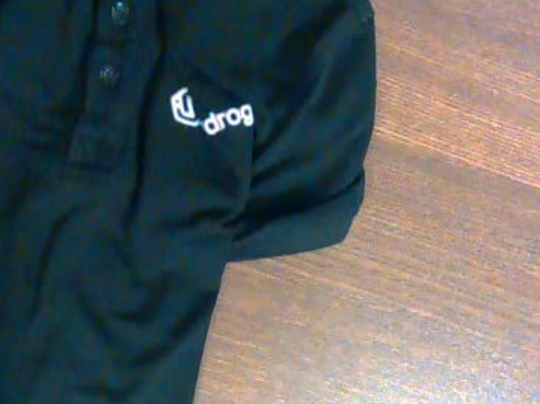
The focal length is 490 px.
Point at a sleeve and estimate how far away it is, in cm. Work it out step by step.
Position in the image: (314, 130)
Endpoints: (256, 121), (367, 145)
Apparent size = sqrt((367 - 256)^2 + (145 - 121)^2) = 114 px
True size: about 6.9 cm
Distance from the camera = focal length * true size / apparent size = 490 * 6.9 / 114 = 29.7 cm
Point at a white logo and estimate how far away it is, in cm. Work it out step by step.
Position in the image: (236, 116)
Endpoints: (171, 104), (251, 125)
Apparent size = sqrt((251 - 171)^2 + (125 - 104)^2) = 83 px
True size: about 4.8 cm
Distance from the camera = focal length * true size / apparent size = 490 * 4.8 / 83 = 28.3 cm
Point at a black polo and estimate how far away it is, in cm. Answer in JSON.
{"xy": [76, 146], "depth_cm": 27.6}
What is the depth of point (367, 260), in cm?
31.1
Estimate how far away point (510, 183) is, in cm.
31.5
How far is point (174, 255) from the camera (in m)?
0.29
